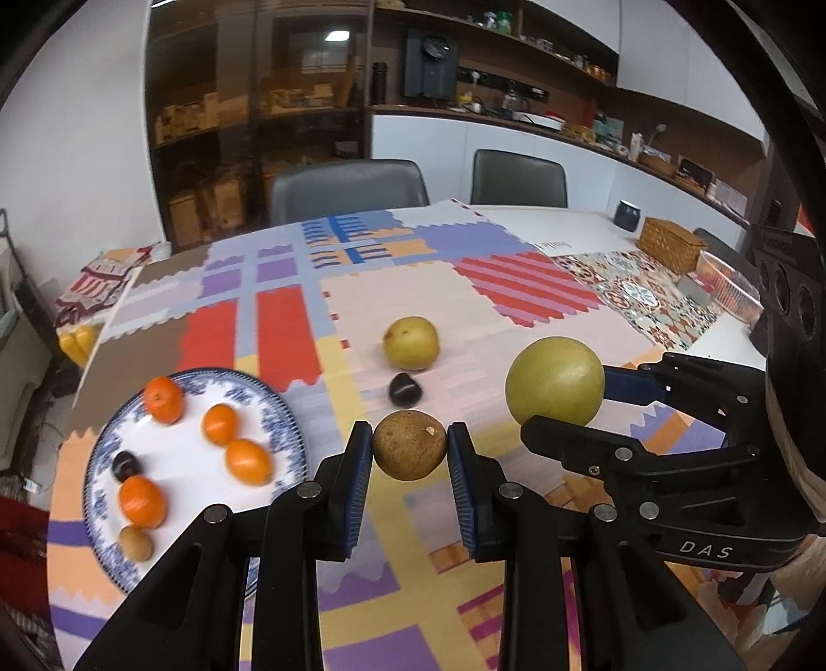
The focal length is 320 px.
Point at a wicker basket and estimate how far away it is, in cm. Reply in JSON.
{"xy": [671, 245], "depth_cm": 56.8}
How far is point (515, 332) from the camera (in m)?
0.342
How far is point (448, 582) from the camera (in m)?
0.156
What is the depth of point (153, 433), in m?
0.205
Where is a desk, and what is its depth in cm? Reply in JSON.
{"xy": [482, 593], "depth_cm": 15.0}
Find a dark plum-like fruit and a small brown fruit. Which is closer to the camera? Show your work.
Dark plum-like fruit: pixel (404, 388), depth ≈ 24.7 cm
Small brown fruit: pixel (410, 445), depth ≈ 10.7 cm
Depths: 10.7 < 24.7
Closer: small brown fruit
